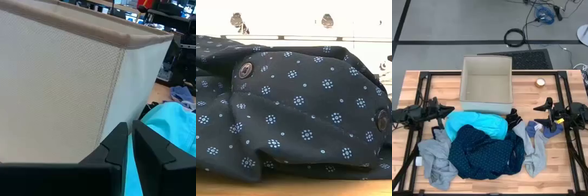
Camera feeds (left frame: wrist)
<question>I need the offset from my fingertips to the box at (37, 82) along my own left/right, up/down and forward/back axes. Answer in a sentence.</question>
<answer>Go 8.0 cm left, 1.6 cm up and 5.9 cm forward.</answer>
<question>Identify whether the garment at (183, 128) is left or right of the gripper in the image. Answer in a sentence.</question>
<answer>That's right.</answer>
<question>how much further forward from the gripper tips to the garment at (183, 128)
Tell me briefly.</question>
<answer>13.6 cm forward.</answer>
